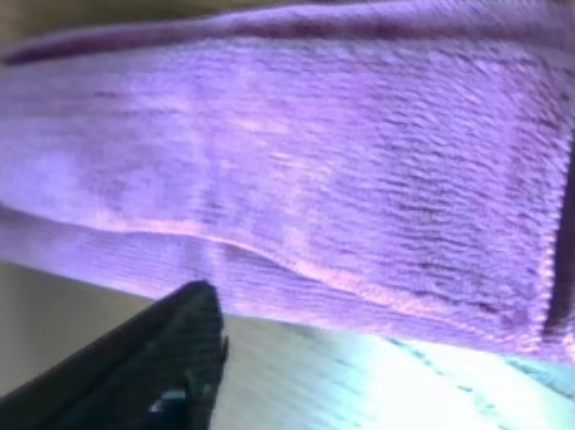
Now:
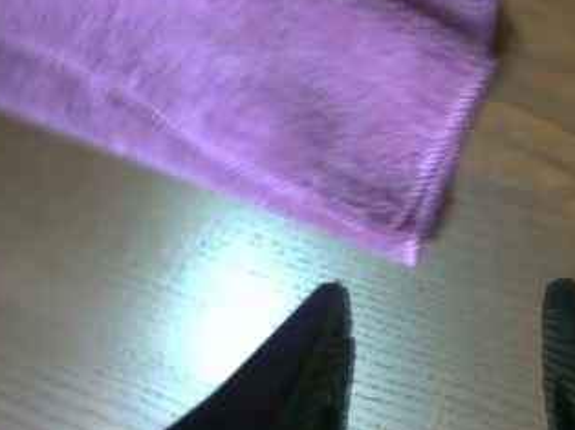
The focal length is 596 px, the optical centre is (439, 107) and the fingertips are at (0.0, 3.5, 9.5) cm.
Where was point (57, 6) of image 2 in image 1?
[170, 181]
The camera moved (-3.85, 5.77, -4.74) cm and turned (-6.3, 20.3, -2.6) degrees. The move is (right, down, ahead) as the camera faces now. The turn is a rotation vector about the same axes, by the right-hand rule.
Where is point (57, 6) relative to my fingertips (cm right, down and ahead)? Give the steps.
Match in image 1: (170, 181)
Lens distortion: small
With the camera's turn undone = (170, 181) rotated by (6.3, -20.3, 2.6) degrees = (-147, 104)
Parallax in x = -147 - 57 = -204 px
Pixels from centre = -147 - 439 = -586 px
Depth = (focal length * move right - pixels from centre * move ahead) / parallax = (596 * (-3.85) - (-586) * (-4.74)) / (-204) = (-2294.6 - 2777.64) / (-204) = -5072.24 / (-204) = 24.9 cm
Right of the camera ~ -16.1 cm
Down from the camera ~ -4.3 cm
From the fingertips = (right, down, depth) - fingertips = (-16.1, -4.3, 24.9) - (0.0, 3.5, 9.5) = (-16.1, -7.8, 15.4) cm
Between the fingers? no
